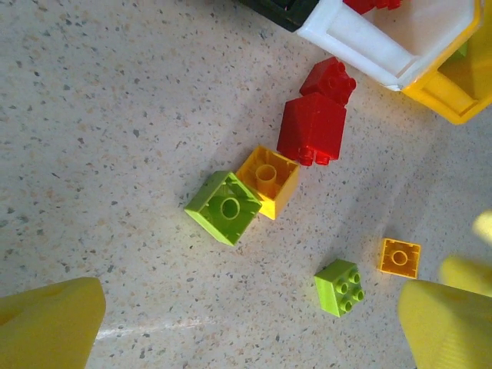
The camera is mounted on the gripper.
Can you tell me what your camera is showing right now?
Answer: Red, yellow-orange and green toy building bricks lie on a pale speckled surface near a partly visible white and yellow container, with yellow gripper fingers at the edges.
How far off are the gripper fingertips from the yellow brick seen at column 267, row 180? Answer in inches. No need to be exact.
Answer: Approx. 4 inches.
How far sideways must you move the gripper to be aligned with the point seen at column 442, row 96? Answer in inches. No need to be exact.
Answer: Right by 7 inches.
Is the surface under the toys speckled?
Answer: Yes, it's speckled.
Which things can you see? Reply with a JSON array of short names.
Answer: ["red bricks", "yellow-orange bricks", "green bricks", "white and yellow container", "black object at the top edge", "yellow gripper fingers", "speckled surface"]
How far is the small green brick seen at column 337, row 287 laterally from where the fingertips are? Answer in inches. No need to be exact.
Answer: Right by 3 inches.
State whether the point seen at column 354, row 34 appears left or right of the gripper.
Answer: Right.
